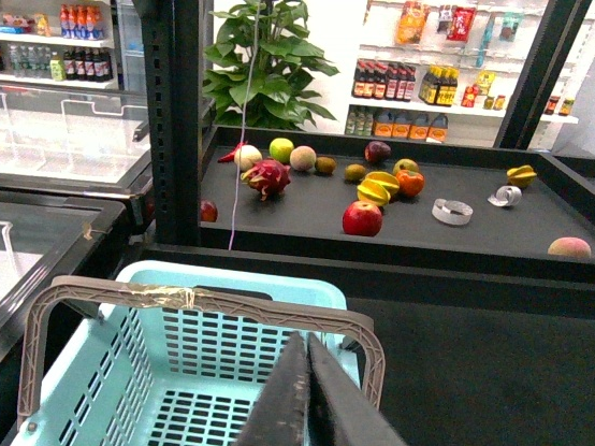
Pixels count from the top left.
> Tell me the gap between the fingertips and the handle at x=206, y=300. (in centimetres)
24.2
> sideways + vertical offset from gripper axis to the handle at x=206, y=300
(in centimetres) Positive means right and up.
-5.1, -12.7
